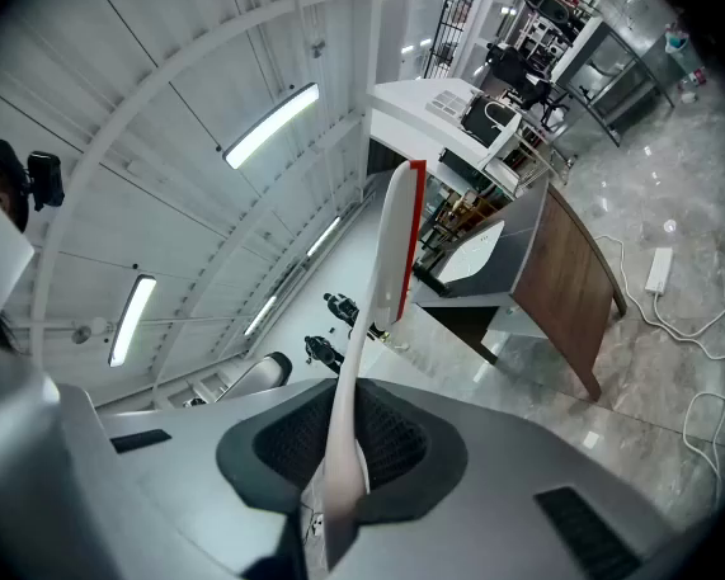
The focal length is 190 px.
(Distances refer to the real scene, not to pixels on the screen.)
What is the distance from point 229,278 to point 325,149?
2604mm

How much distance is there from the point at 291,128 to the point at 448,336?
3.095 m

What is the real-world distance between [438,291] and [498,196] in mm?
2657

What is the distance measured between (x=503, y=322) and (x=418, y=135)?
3.407 metres

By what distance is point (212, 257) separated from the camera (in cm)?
217.1

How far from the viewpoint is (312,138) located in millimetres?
2298

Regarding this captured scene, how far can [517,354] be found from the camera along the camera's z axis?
1.033 m

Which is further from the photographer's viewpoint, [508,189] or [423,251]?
[423,251]

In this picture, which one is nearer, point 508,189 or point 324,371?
point 508,189

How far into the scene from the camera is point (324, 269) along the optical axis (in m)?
5.274

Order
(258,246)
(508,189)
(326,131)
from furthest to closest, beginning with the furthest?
(258,246) → (326,131) → (508,189)

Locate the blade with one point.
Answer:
(399, 240)

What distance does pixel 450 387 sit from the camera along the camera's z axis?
1424 mm

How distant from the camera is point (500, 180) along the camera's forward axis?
199.2 centimetres

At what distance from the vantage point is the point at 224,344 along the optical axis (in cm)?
374.5

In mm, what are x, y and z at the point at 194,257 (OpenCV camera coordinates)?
(-2078, -407, 1874)

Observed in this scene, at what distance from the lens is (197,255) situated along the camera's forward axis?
1.901 m

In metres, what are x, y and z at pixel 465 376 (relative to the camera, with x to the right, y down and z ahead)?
(0.817, 0.680, 1.367)
